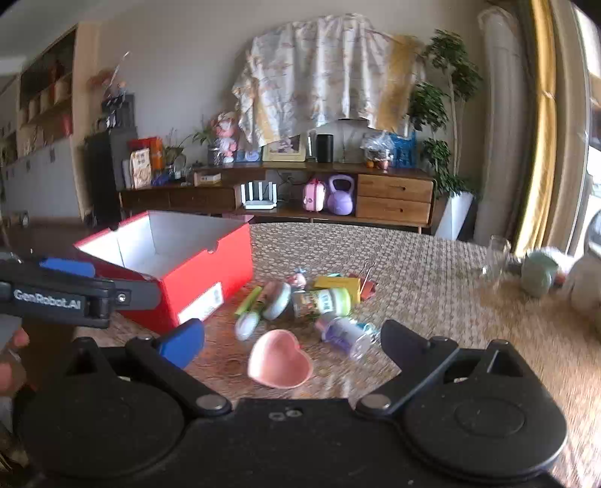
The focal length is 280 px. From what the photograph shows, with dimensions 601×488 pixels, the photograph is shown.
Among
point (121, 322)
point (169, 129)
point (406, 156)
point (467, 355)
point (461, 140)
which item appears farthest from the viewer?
point (169, 129)

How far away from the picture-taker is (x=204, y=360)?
32.7cm

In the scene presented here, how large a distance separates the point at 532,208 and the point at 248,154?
6.607ft

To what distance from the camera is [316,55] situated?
5.066 feet

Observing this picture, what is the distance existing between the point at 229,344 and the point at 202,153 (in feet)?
7.04

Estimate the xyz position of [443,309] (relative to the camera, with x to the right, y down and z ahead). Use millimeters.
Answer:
(245, 88, 413)

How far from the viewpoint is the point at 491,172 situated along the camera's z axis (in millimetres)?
1450

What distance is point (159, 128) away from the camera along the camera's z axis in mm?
2123

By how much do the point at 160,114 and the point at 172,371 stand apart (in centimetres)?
265.6

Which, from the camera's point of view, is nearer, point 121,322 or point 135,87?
point 121,322

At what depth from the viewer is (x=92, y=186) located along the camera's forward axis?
2.12m

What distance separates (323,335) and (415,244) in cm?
41.3

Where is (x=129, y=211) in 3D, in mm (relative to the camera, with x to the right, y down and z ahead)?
(-1503, -408, 2195)

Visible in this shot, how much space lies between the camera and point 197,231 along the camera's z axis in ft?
1.72

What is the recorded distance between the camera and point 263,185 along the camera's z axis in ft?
6.57

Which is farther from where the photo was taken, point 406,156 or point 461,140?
point 406,156

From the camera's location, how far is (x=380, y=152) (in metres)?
1.69
